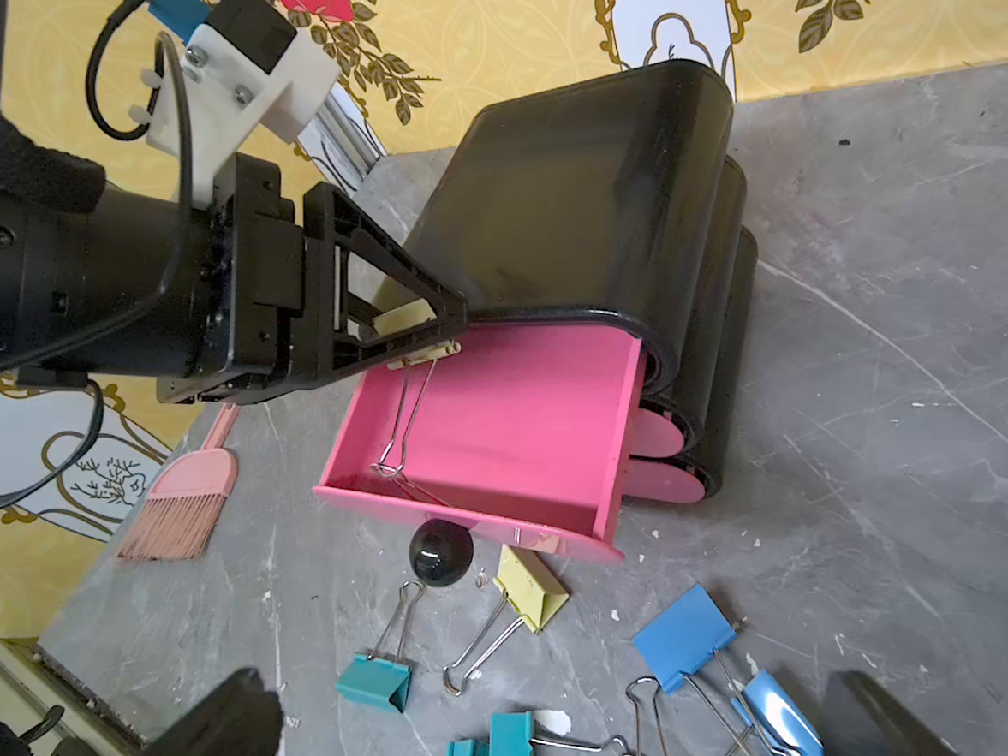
1. If columns are counted from the image's left edge, is the blue clip at (682, 637)'s column number minus the pale yellow folding binder clip at (528, 584)'s negative or positive?
positive
2. If the aim is to nudge the pale yellow folding binder clip at (528, 584) so it ends up further from the blue clip at (682, 637), should the gripper contact the pale yellow folding binder clip at (528, 584) on its left or right side from the camera's perspective?
right
